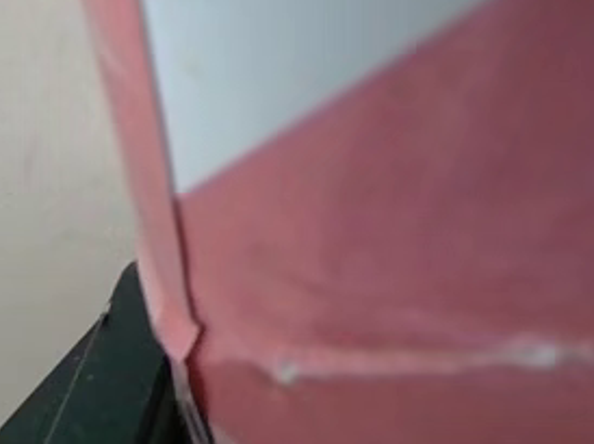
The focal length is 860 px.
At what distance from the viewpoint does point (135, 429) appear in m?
0.07

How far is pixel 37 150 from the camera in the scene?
12.3 centimetres

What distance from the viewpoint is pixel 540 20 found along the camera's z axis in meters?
0.05

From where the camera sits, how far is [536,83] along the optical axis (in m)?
0.05

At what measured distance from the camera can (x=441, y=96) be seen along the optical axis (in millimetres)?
54

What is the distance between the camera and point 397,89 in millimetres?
55

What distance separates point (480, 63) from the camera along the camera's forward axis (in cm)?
5.3

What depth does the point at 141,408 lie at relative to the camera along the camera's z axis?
7.0cm

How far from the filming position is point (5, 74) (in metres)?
0.13
